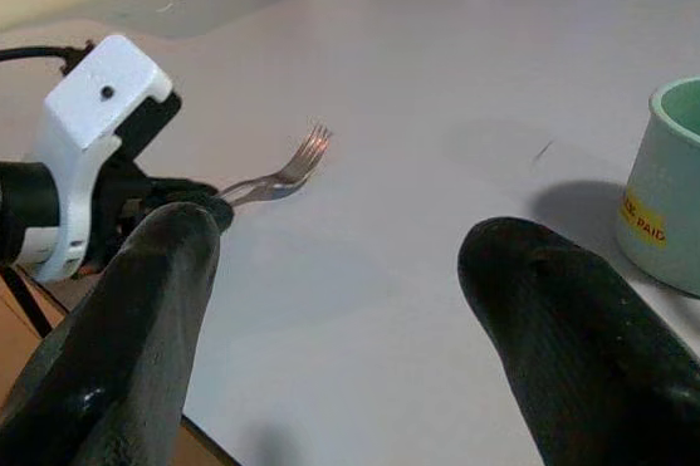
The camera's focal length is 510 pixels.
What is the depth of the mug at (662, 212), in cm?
23.7
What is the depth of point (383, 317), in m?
0.24
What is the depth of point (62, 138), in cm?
21.8
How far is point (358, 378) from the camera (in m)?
0.22
